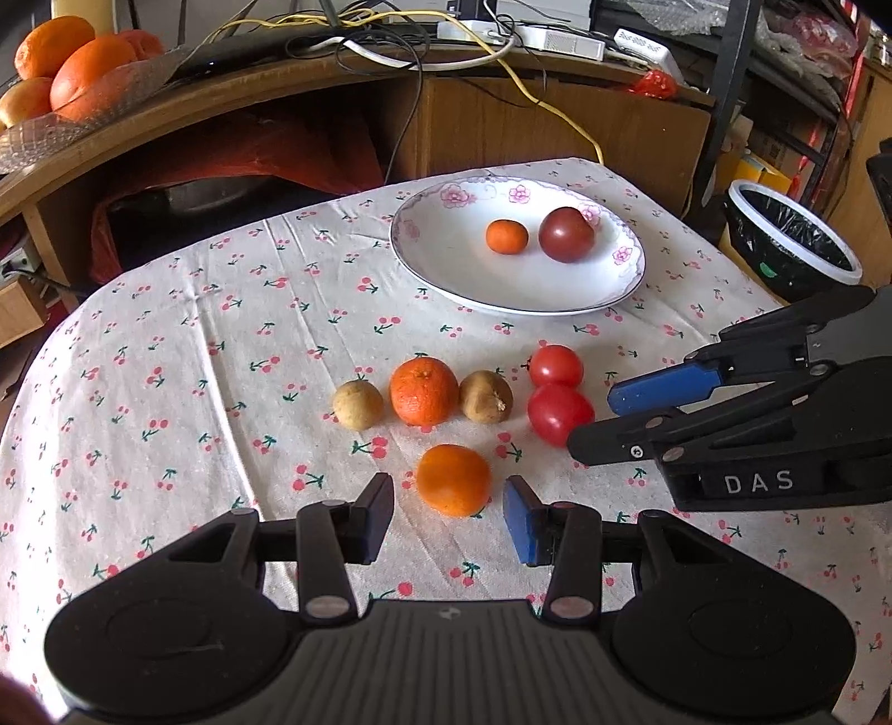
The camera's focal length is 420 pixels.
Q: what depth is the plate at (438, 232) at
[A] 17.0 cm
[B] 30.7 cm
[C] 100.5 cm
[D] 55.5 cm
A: [B] 30.7 cm
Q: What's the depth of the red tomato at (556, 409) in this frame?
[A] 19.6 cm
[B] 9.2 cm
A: [A] 19.6 cm
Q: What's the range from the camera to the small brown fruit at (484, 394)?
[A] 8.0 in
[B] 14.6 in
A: [A] 8.0 in
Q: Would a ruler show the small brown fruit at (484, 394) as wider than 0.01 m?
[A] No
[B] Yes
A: [B] Yes
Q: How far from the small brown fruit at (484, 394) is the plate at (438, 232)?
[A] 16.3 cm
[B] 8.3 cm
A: [A] 16.3 cm
